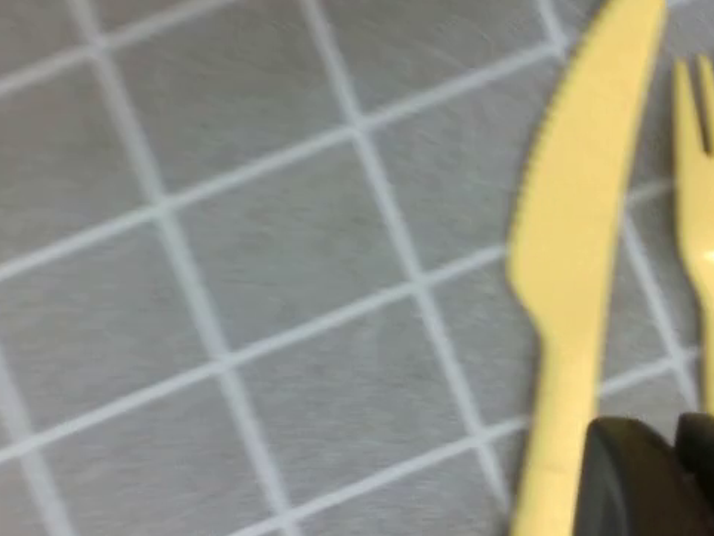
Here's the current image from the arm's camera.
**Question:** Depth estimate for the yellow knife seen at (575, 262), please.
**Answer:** 21.8 centimetres

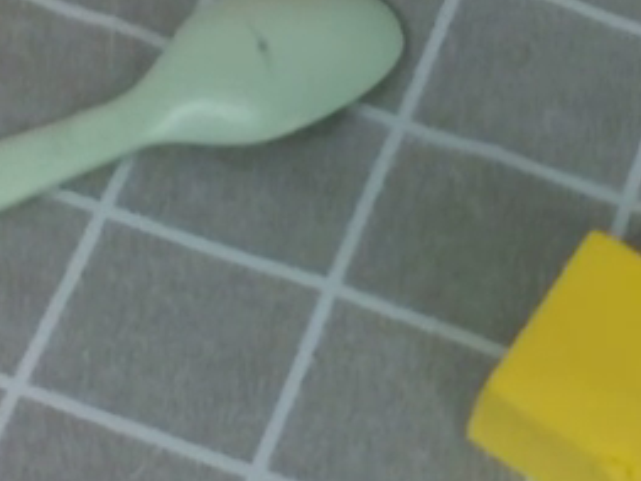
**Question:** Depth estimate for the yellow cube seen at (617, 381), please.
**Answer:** 24.6 centimetres

